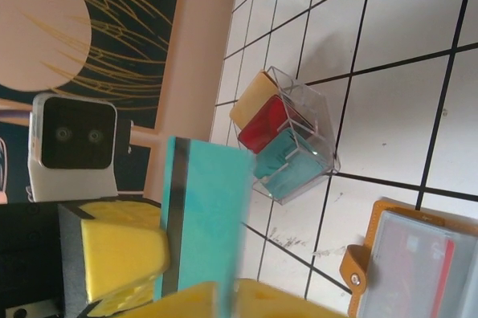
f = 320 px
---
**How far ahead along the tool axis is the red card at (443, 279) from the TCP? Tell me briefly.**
3.1 inches or so.

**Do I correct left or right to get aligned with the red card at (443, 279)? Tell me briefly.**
Right, judging by the image.

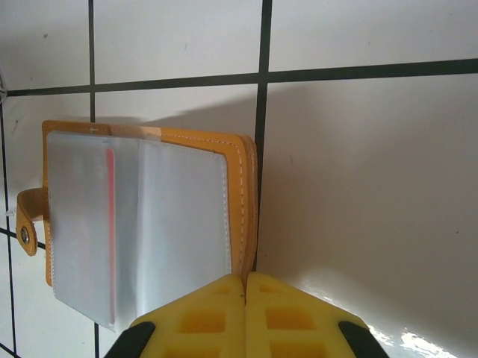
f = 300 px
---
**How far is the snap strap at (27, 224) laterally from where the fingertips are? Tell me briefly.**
For the snap strap at (27, 224): 4.6 inches to the left.

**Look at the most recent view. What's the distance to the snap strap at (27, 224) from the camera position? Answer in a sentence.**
The depth is 6.2 inches.

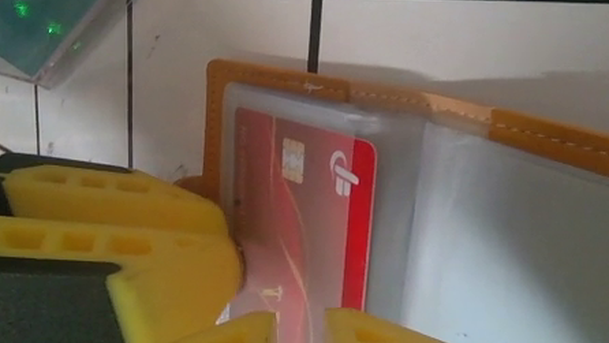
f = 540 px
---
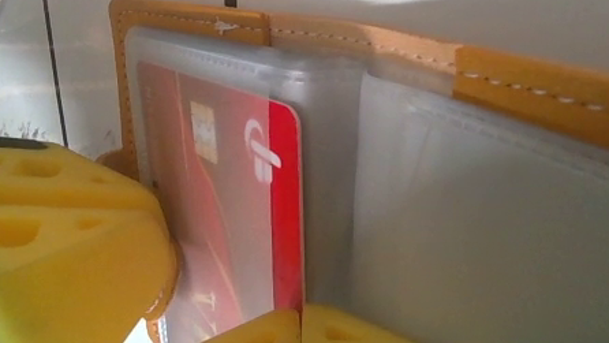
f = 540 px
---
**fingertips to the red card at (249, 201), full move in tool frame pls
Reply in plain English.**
Roughly 0.4 inches to the left, 0.9 inches up and 0.4 inches forward.

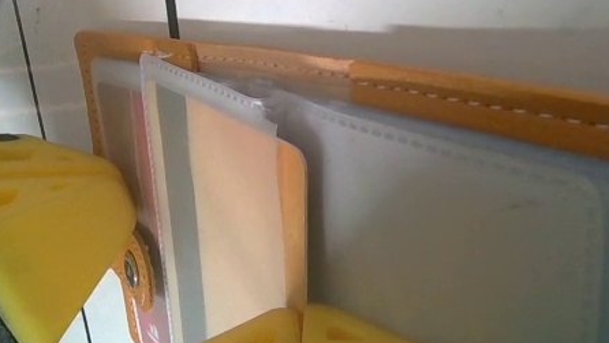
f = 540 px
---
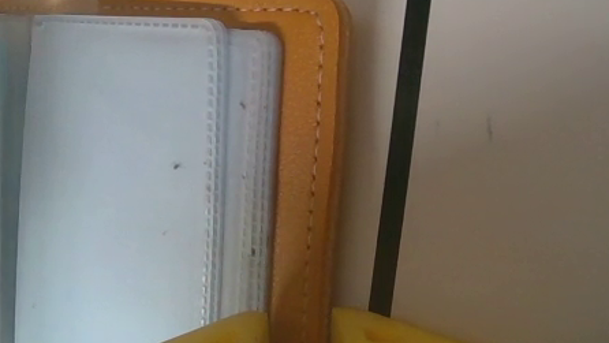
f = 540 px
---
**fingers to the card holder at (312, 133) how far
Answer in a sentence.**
It measures 1.4 inches.

